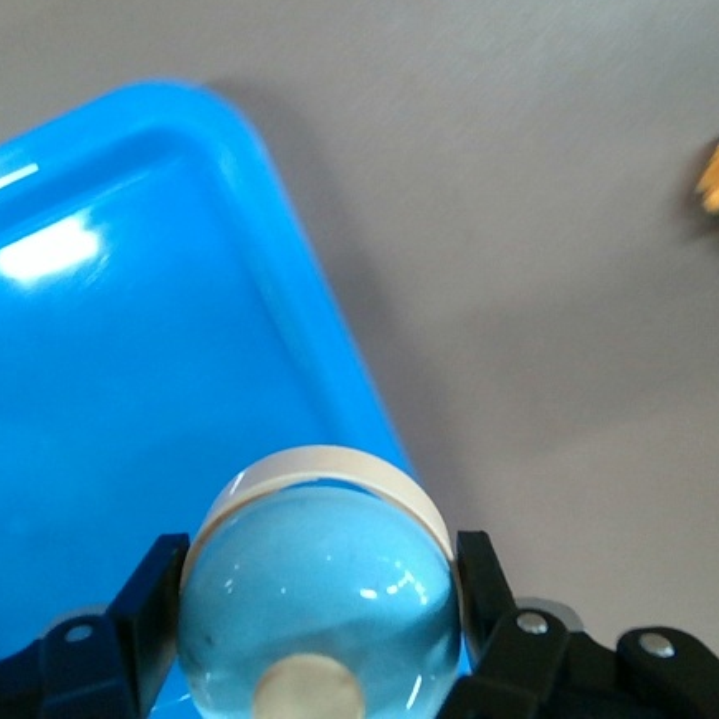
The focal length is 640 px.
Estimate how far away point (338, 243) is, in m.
0.247
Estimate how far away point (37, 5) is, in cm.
22.6
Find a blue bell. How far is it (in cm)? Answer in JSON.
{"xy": [319, 587], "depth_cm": 11.6}
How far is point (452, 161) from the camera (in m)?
0.241
